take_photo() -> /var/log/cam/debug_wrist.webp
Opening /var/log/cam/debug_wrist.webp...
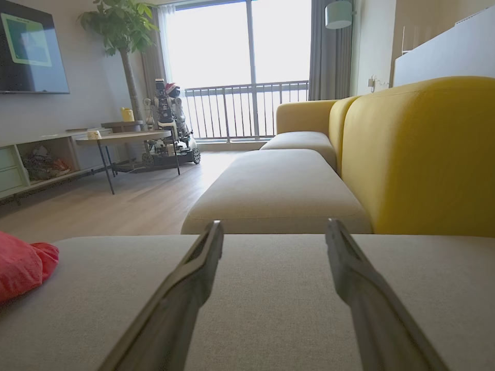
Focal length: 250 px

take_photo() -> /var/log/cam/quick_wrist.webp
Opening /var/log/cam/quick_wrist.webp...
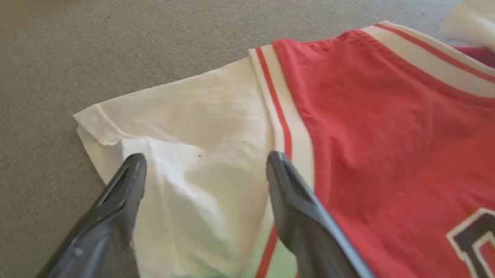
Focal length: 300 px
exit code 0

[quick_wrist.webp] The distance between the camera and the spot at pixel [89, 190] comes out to seventeen centimetres.
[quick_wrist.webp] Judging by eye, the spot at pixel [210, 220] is fourteen centimetres from the camera.
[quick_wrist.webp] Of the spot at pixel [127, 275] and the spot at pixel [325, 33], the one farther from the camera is the spot at pixel [325, 33].
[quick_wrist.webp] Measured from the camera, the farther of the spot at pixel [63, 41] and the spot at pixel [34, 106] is the spot at pixel [63, 41].
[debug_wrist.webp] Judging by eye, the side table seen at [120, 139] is two hundred nineteen centimetres from the camera.
